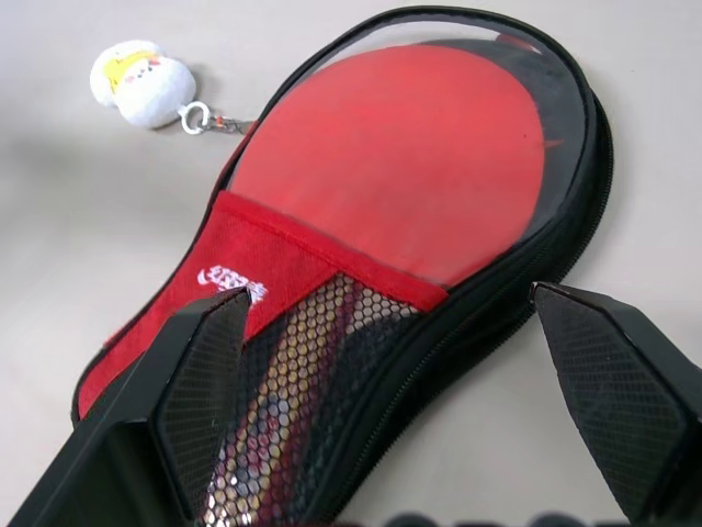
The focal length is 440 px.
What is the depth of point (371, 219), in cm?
18.2
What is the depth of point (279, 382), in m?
0.156
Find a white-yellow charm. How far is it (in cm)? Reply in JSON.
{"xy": [135, 79], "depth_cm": 28.0}
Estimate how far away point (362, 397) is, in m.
0.149
